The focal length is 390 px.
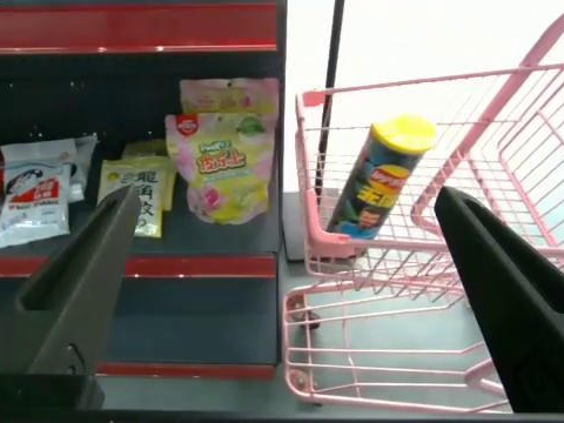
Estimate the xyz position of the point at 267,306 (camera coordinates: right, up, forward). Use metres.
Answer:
(-0.041, -0.253, 1.035)

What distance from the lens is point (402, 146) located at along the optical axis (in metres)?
0.400

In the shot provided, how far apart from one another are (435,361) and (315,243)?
852mm

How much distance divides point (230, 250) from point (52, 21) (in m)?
0.426

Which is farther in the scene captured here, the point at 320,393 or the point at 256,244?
the point at 320,393

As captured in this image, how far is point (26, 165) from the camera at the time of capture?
722 millimetres

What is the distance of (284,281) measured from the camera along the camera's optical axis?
47.63 inches

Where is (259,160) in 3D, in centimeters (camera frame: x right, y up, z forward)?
(-3.8, 8.3, 62.9)

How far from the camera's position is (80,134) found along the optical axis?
2.675 feet

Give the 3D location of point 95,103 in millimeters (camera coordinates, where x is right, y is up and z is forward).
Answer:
(-380, 219, 761)

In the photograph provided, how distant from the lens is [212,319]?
1005 millimetres

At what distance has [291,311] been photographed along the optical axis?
39.99 inches

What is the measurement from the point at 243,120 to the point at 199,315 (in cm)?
59.9

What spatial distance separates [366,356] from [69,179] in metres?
0.868

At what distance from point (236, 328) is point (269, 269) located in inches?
15.46

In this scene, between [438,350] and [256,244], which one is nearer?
[256,244]

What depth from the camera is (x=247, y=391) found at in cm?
98.4

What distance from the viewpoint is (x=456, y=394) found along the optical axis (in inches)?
40.59

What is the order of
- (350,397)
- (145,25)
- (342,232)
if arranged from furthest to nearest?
(350,397) → (342,232) → (145,25)

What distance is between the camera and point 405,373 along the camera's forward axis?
3.467 feet

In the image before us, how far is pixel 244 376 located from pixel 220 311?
0.172m

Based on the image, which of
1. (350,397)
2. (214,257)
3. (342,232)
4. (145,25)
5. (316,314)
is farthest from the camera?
(316,314)

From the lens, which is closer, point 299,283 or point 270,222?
point 270,222
